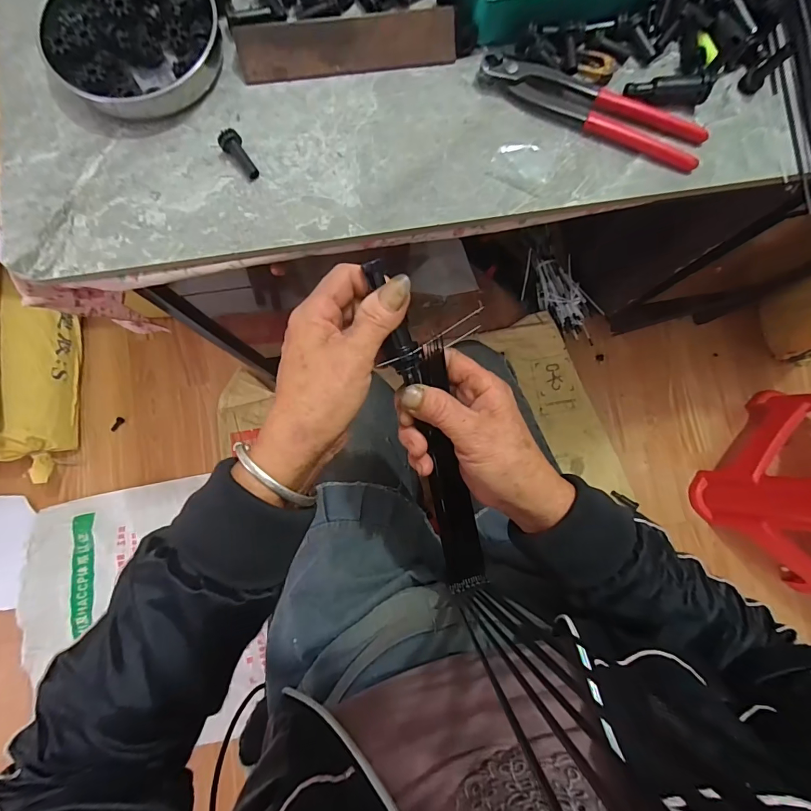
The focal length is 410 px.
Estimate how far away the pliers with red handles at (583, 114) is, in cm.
34.3
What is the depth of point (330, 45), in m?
0.335
